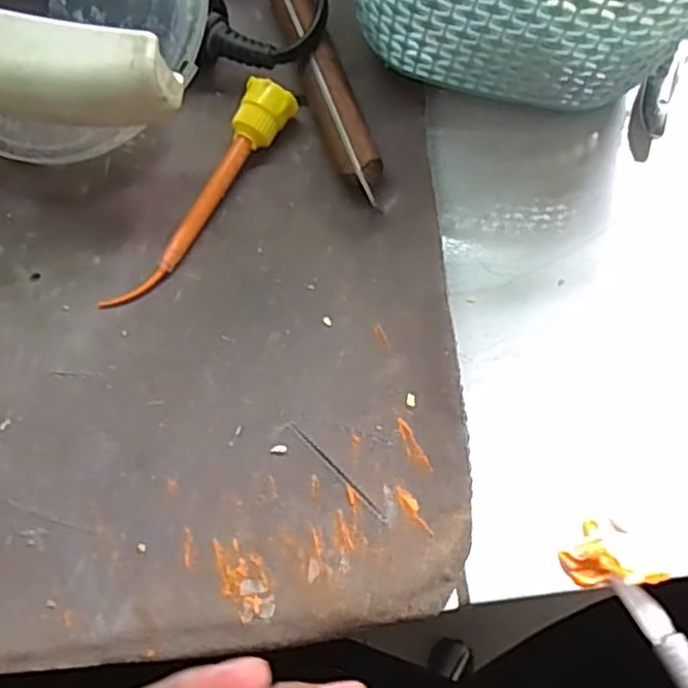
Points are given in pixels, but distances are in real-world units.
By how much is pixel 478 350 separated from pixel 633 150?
9.1 centimetres

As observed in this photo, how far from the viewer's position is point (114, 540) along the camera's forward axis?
0.199 meters

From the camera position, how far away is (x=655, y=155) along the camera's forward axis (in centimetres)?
23.7

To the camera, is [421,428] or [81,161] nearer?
[421,428]

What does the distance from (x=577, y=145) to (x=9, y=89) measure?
0.587ft

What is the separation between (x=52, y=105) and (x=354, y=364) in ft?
0.369

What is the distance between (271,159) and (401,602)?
0.145m

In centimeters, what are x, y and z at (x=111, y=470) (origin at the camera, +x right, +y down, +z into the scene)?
(-6.7, 3.7, 20.5)

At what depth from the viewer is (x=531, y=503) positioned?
20.4 cm

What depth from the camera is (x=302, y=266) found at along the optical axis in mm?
224

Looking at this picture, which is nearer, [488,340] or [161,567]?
[161,567]

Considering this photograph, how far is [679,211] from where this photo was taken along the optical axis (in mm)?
232

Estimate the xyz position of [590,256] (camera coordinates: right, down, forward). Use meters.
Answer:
(0.080, -0.028, 0.225)

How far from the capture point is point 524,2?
0.182 metres

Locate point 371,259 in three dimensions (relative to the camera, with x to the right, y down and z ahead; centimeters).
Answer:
(0.9, -2.7, 22.3)

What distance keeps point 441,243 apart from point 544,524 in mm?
89

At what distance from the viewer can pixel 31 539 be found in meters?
0.199

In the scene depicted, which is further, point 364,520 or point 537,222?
point 537,222

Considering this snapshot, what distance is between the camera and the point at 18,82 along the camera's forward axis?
19.1 centimetres

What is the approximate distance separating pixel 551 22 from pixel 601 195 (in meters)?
0.066

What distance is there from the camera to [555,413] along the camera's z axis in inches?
8.32
